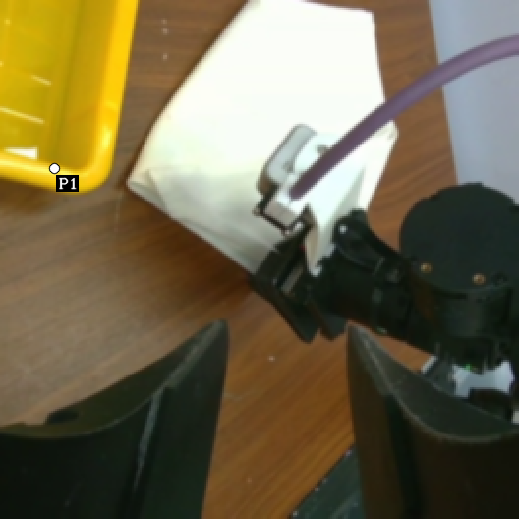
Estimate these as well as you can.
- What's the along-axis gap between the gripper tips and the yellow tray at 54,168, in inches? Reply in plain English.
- The yellow tray at 54,168 is 3.7 inches ahead.
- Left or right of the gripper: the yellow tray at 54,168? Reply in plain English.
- For the yellow tray at 54,168, it's left.
